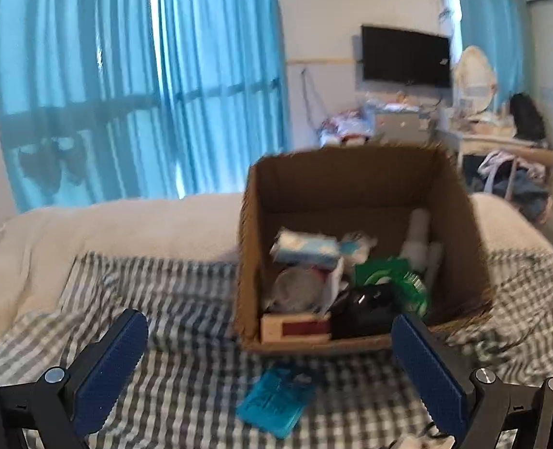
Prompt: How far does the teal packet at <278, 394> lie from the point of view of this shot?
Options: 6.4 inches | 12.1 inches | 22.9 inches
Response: 12.1 inches

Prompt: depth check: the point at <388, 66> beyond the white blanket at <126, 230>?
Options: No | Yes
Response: Yes

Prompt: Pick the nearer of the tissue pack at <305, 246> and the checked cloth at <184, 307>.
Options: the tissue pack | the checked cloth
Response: the tissue pack

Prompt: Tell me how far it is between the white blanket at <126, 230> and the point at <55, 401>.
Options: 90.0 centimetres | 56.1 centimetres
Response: 56.1 centimetres

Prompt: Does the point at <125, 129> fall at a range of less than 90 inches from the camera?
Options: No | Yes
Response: Yes

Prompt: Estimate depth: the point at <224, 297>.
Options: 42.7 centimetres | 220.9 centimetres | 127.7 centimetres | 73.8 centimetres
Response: 42.7 centimetres

